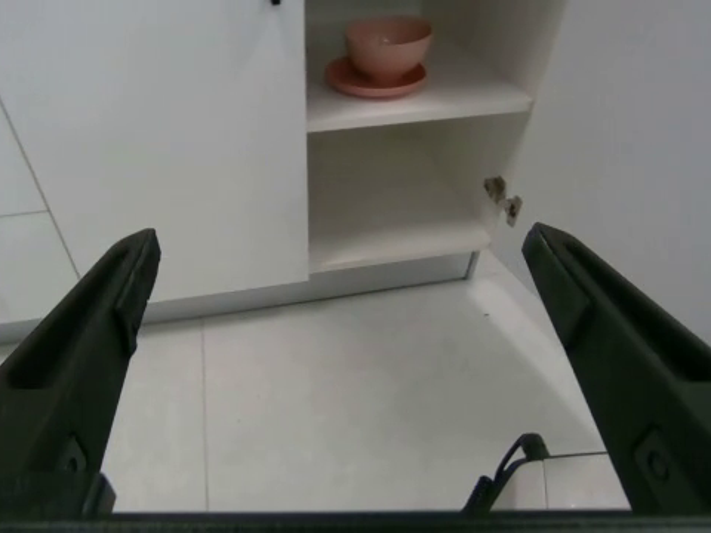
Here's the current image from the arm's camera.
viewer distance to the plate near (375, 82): 80.4cm
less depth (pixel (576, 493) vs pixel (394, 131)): Pixel (576, 493)
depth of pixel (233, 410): 80.0cm
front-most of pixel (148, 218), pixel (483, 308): Pixel (148, 218)
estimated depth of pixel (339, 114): 74.1cm
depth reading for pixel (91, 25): 54.5cm
